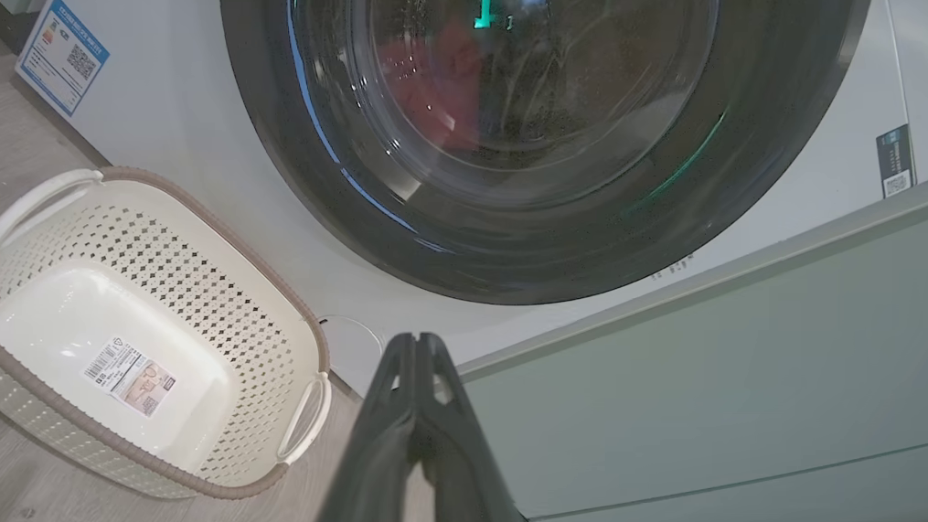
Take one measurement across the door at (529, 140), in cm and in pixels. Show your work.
Physical span ≈ 46.4 cm
Edge pixels: (262, 140), (806, 140)
Span in the image = 806 - 262 = 544 px
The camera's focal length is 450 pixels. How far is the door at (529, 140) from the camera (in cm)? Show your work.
Distance from the camera = focal length × physical span / span in the image = 450 × 46.4 / 544 = 38.4 cm
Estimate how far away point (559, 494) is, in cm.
80.7
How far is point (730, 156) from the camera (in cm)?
36.4
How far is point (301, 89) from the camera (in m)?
0.395
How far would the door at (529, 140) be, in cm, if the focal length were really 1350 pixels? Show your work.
Distance from the camera = focal length × physical span / span in the image = 1350 × 46.4 / 544 = 115.1 cm
